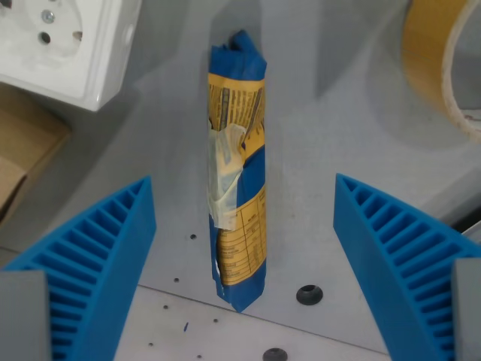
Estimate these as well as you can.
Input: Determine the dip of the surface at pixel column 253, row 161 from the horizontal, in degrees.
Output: Approx. 60°.
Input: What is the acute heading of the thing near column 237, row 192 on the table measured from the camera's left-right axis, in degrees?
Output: Approx. 88°.
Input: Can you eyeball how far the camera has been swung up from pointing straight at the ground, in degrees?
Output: Approx. 26°.
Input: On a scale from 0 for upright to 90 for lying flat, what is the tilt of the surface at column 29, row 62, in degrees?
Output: Approx. 43°.
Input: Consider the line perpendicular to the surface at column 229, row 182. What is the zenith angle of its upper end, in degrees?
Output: Approx. 20°.
